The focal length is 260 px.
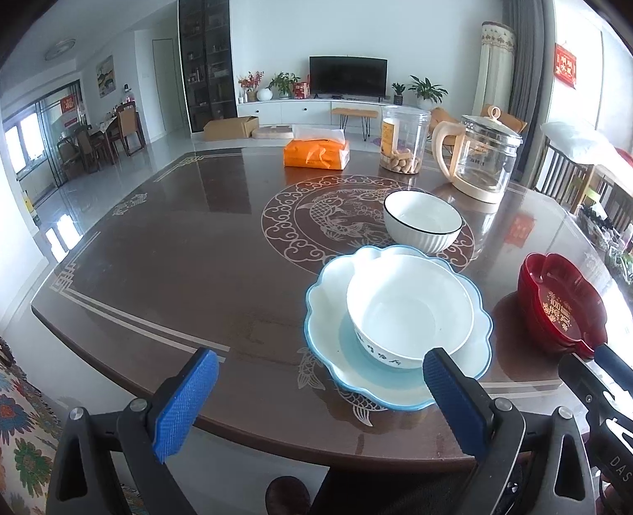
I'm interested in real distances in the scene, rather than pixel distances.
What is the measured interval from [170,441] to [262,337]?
7.77 inches

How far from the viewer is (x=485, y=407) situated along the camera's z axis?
0.059 m

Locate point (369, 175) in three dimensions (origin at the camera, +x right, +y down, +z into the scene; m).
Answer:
(0.119, -0.187, 0.550)

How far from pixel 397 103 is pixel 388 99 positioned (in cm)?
10.2

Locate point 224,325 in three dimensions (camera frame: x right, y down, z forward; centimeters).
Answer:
(-10.2, 7.3, 26.4)

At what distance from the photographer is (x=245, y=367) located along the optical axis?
0.226 metres

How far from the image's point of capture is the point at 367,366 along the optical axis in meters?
0.216

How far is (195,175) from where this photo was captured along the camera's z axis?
23.62 inches

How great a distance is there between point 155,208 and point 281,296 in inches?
15.79

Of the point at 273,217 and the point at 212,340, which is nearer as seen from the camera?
the point at 212,340

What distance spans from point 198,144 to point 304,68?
5.298 feet

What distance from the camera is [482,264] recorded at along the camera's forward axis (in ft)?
1.088

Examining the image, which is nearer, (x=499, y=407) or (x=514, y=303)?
(x=499, y=407)

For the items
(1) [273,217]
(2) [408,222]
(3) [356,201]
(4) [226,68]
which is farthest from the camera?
(4) [226,68]

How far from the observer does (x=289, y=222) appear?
16.13 inches

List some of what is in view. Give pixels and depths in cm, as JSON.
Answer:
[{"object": "scalloped blue-rimmed plate", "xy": [328, 300], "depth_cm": 24.5}]

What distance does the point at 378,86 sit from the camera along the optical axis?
234.4cm

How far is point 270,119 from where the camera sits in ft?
9.004
